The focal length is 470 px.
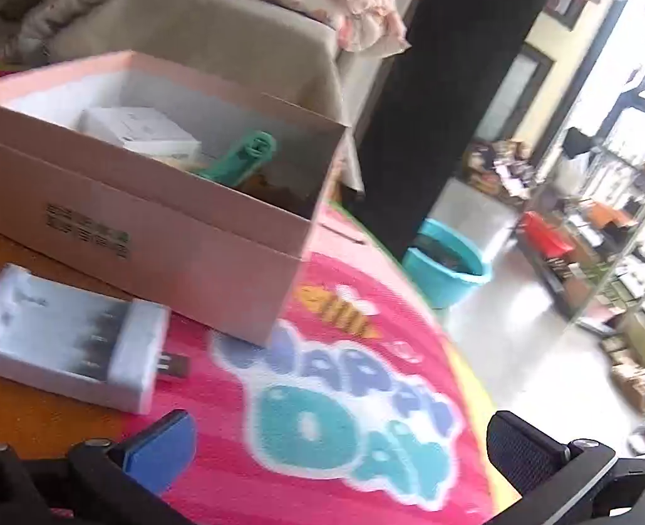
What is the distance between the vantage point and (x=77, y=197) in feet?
0.615

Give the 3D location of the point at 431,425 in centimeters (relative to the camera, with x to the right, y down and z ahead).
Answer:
(5.6, 8.4, 22.6)

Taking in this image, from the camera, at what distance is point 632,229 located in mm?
1651

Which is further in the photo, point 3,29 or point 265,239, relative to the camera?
point 3,29

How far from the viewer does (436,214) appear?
88.20 inches

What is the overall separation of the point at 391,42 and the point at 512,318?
1342 mm

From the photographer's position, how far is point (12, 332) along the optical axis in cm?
14.7

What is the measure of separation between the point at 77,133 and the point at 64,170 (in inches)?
0.72

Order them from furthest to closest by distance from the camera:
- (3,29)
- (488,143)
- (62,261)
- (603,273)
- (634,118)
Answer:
(488,143) → (634,118) → (603,273) → (3,29) → (62,261)

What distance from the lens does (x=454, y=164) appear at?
42.47 inches

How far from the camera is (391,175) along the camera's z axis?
1081 mm

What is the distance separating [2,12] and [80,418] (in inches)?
50.83

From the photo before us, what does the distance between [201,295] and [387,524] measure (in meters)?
0.125

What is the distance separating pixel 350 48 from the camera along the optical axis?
2.010 feet

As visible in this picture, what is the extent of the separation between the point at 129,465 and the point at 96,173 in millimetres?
138

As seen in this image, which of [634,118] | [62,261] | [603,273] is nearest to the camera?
[62,261]

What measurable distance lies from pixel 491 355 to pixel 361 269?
1226 mm

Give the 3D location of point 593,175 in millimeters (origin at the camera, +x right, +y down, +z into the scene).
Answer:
(1510, -516, 2278)

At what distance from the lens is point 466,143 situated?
105.1 centimetres

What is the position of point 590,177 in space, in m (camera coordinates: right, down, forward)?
(1.484, -0.502, 2.280)

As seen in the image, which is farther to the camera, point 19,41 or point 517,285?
point 517,285

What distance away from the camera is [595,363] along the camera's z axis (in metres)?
1.668

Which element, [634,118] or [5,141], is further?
[634,118]
